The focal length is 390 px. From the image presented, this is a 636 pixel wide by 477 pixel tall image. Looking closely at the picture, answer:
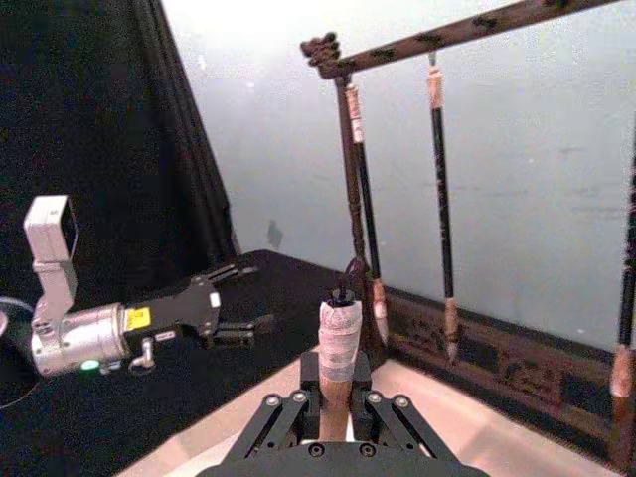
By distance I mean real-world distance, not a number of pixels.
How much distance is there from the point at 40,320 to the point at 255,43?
58.3cm

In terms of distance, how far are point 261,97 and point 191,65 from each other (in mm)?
292

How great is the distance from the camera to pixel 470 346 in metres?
0.373

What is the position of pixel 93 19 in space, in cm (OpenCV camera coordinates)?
(-48.1, -47.6, 84.0)

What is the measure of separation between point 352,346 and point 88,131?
924 millimetres

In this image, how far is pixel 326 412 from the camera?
0.474ft

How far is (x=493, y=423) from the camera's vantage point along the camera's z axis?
359 millimetres

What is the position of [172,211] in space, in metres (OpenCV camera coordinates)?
(-0.362, -0.070, 0.986)

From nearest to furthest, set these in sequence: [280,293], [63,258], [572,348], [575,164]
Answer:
[63,258] < [575,164] < [572,348] < [280,293]

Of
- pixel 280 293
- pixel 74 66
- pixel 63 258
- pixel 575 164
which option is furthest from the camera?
pixel 74 66

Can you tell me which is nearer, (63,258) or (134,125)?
(63,258)

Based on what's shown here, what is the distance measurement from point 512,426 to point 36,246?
430 mm

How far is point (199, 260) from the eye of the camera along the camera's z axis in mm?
1044

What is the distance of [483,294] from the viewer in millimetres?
527

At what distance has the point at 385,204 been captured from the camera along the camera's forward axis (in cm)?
60.9

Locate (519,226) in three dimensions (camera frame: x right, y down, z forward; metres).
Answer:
(0.239, -0.015, 0.457)

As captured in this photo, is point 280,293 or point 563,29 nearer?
point 563,29

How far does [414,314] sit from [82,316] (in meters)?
0.325

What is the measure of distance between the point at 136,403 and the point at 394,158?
0.479 m

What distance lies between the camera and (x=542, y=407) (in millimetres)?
305

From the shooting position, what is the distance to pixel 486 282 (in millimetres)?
518

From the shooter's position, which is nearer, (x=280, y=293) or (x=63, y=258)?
(x=63, y=258)

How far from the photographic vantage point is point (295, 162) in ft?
2.464
